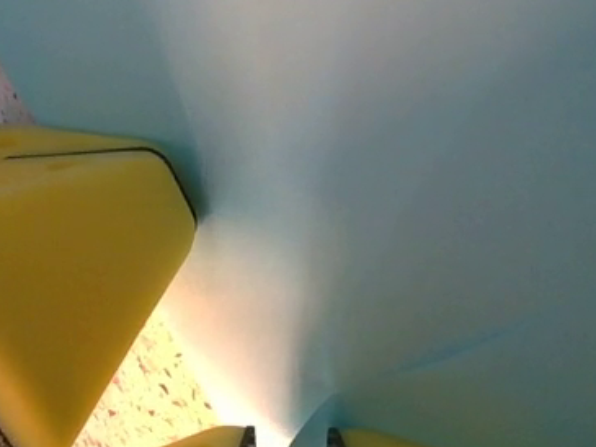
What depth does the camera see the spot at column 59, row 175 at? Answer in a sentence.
The range from the camera to the spot at column 59, row 175 is 77 millimetres.

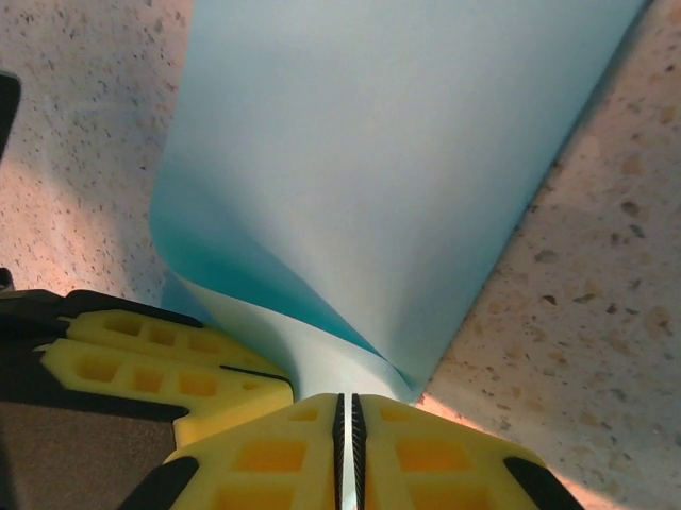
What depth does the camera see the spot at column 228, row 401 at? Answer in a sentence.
The range from the camera to the spot at column 228, row 401 is 102 millimetres.

